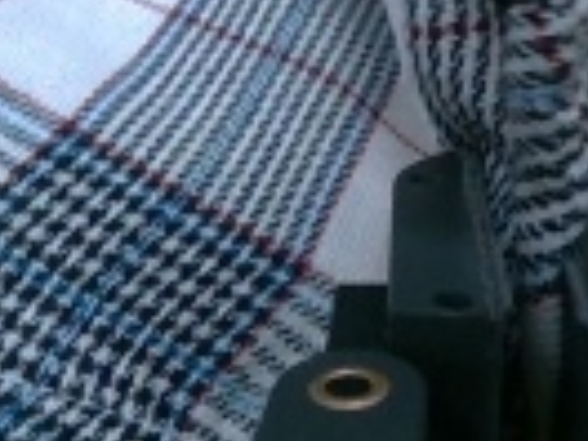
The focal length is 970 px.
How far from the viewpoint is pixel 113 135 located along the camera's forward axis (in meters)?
0.128

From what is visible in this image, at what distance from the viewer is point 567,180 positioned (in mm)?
85

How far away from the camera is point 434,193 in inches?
3.73

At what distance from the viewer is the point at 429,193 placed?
9.5cm

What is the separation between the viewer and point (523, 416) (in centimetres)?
8.8

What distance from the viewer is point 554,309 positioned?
86 millimetres

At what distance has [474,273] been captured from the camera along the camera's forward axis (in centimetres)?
8.0
